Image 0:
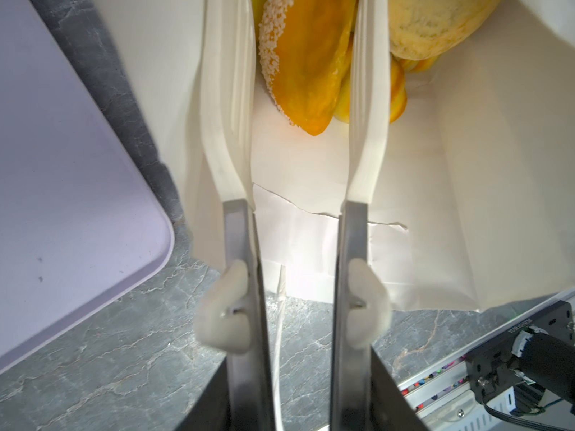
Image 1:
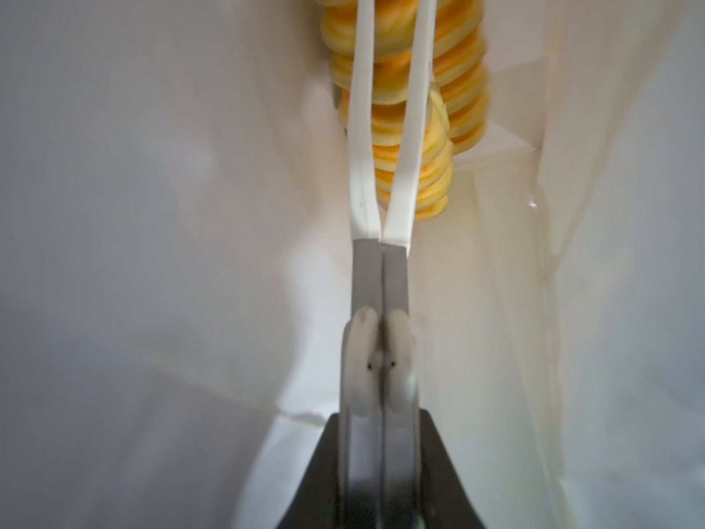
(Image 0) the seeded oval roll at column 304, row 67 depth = 14.7 centimeters
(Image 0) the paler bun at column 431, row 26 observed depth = 13.6 centimeters
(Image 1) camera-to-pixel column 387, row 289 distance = 8.1 centimeters
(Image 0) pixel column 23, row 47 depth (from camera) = 19.1 centimeters
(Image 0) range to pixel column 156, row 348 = 23.2 centimeters
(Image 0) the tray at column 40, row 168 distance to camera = 19.9 centimeters
